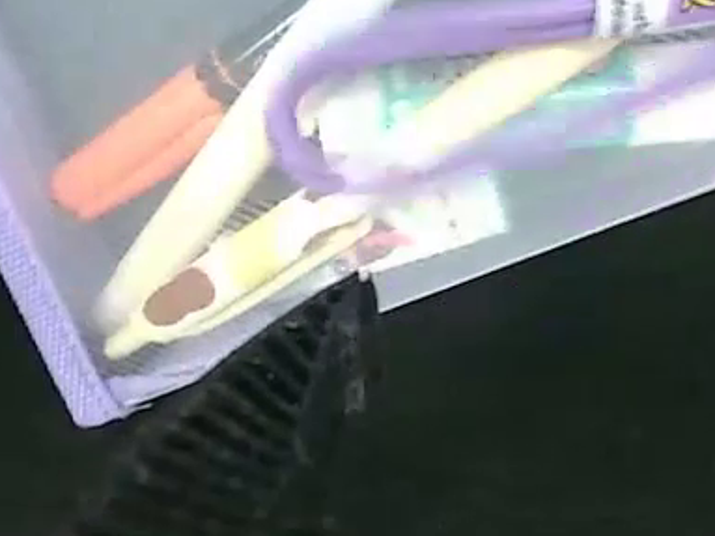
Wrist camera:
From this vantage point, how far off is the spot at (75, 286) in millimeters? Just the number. 199
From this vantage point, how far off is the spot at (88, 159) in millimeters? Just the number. 187
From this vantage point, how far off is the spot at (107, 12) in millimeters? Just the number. 175
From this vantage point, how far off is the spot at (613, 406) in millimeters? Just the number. 218
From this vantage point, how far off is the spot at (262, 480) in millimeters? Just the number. 102
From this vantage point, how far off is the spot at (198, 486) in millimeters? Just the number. 99
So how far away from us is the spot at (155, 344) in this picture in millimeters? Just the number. 206
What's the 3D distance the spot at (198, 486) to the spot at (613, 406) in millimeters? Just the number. 146
